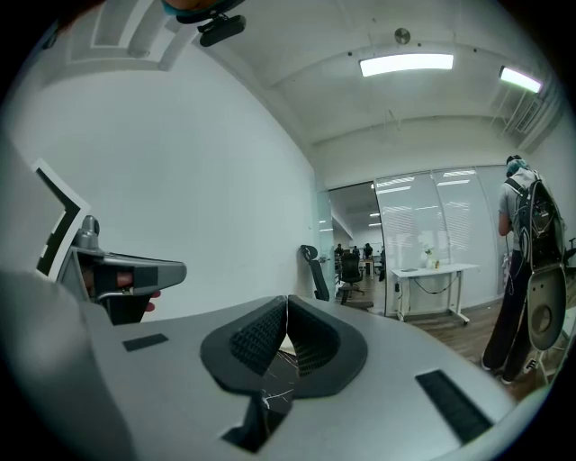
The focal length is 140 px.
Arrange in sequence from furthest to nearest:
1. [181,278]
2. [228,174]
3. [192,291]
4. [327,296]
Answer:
[327,296] → [228,174] → [192,291] → [181,278]

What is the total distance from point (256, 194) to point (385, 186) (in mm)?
2356

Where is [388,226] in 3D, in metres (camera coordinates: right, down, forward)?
(1.741, -0.061, 1.988)

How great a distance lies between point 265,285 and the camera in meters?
0.91

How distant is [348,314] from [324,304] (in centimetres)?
2.0

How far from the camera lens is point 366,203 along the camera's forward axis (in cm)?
265.0

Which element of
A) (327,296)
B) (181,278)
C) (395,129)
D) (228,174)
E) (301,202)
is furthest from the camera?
(395,129)

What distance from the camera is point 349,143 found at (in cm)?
240.7

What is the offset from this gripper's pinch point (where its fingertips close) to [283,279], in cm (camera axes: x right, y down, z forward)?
(-2.1, 36.4, 99.0)

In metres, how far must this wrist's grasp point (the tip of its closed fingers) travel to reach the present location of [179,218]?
0.60

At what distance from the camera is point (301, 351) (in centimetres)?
8.4

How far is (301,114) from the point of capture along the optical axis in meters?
2.05

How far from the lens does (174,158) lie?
0.46 m

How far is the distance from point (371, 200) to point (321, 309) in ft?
10.16

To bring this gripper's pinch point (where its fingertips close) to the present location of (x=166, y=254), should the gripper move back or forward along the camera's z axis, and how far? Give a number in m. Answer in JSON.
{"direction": "forward", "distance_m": 0.318}

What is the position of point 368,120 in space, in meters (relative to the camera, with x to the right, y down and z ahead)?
(1.582, -2.116, 1.933)

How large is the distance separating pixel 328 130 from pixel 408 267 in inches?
116.53

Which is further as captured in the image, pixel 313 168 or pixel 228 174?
pixel 313 168

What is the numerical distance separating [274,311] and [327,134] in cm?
329.1

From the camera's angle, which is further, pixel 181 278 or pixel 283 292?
pixel 283 292

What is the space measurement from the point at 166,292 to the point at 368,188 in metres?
3.02

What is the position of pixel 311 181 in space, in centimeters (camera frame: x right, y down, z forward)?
(41.3, -78.8, 209.7)

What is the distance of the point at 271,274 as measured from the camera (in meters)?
0.98

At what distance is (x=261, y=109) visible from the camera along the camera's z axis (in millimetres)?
1098

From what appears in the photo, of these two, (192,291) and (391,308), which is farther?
(391,308)

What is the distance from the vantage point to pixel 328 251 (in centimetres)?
215.9

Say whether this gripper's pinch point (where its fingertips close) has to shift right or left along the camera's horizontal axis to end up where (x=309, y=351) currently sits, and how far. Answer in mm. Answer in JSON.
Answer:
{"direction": "right", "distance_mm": 23}
